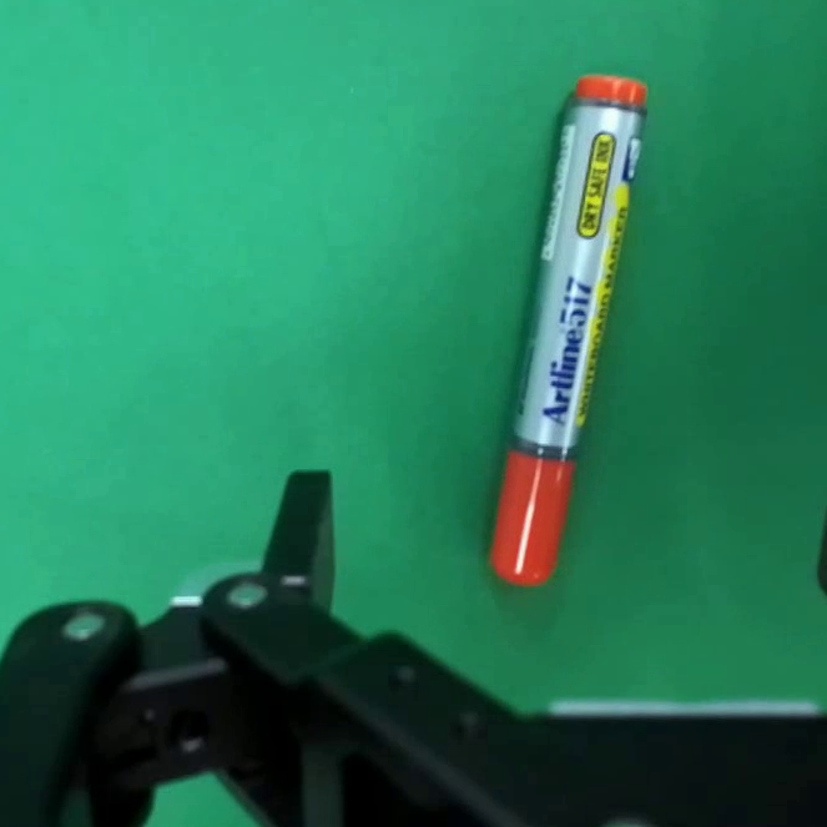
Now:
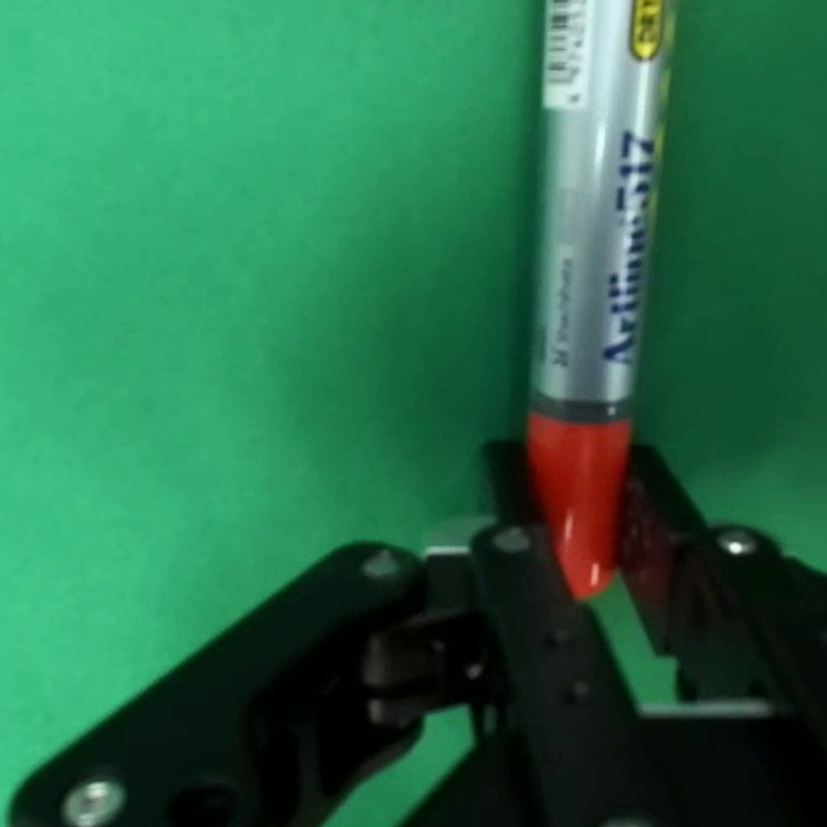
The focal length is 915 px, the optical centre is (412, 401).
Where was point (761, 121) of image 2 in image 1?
[711, 282]
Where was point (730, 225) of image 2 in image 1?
[686, 344]
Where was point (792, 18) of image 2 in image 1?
[734, 224]
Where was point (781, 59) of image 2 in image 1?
[726, 247]
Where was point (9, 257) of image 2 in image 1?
[222, 296]
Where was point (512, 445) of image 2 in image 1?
moved
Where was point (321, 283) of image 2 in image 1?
[420, 343]
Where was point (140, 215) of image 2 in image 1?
[313, 282]
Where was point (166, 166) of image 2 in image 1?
[337, 254]
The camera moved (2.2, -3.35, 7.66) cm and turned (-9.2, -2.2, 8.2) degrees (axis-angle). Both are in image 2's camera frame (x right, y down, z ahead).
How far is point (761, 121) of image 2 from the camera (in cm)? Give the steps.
In image 1: (711, 282)
Lens distortion: small
Without the rotation = (711, 282) rotated by (9.2, 2.2, -8.2) degrees = (731, 79)
Shift in y = 79 - 121 = -42 px
Pixels from centre = 79 - 401 = -322 px
Depth = (focal length * move down - pixels from centre * move ahead) / shift = (915 * (-3.35) - (-322) * 7.66) / (-42) = (-3065.25 - (-2466.52)) / (-42) = -598.73 / (-42) = 14.3 cm
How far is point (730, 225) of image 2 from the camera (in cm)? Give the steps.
In image 1: (686, 344)
Lens distortion: small
Without the rotation = (686, 344) rotated by (9.2, 2.2, -8.2) degrees = (711, 149)
Shift in y = 149 - 225 = -76 px
Pixels from centre = 149 - 401 = -252 px
Depth = (focal length * move down - pixels from centre * move ahead) / shift = (915 * (-3.35) - (-252) * 7.66) / (-76) = (-3065.25 - (-1930.32)) / (-76) = -1134.93 / (-76) = 14.9 cm
